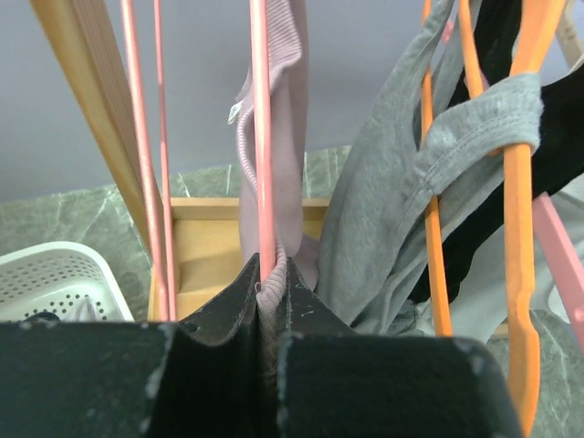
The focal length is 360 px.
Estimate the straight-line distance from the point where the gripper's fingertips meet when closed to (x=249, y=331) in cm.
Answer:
7.7

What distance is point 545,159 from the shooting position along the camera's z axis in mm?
218

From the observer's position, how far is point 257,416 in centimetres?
8.0

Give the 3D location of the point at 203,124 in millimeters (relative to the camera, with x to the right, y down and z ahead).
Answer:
(-138, -152, 561)

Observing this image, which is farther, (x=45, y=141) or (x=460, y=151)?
(x=45, y=141)

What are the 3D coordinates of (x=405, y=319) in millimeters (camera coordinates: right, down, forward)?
(164, 141, 508)

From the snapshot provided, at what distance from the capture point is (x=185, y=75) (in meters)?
0.473

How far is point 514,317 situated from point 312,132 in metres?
0.566

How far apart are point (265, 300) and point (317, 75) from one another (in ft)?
1.711

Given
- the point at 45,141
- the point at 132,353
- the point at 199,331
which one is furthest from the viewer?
the point at 45,141

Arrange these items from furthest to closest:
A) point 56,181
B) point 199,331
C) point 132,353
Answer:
point 56,181, point 199,331, point 132,353

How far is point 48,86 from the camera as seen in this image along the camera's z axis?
1.397ft

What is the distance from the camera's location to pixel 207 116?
0.549 meters

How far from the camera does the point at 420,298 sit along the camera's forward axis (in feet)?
1.621

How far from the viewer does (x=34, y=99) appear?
0.436 m

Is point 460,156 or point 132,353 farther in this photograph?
point 460,156

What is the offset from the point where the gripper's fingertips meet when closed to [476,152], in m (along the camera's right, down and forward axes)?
(0.096, -0.051, 0.023)

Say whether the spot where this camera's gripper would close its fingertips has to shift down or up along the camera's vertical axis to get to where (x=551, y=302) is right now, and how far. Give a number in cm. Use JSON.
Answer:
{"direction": "down", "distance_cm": 5.2}

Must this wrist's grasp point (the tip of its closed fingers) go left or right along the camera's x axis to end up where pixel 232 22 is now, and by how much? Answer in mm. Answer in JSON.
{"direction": "left", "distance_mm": 64}

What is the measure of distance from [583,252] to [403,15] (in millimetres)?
393

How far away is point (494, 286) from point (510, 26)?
24.6 centimetres

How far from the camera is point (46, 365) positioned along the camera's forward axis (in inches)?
1.25

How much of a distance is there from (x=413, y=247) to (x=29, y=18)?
42.8 cm

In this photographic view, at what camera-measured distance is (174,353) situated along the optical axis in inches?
1.42

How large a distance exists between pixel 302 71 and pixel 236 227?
1.482ft

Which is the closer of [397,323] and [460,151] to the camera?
[460,151]

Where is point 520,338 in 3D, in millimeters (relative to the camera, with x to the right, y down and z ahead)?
(95, 49, 147)
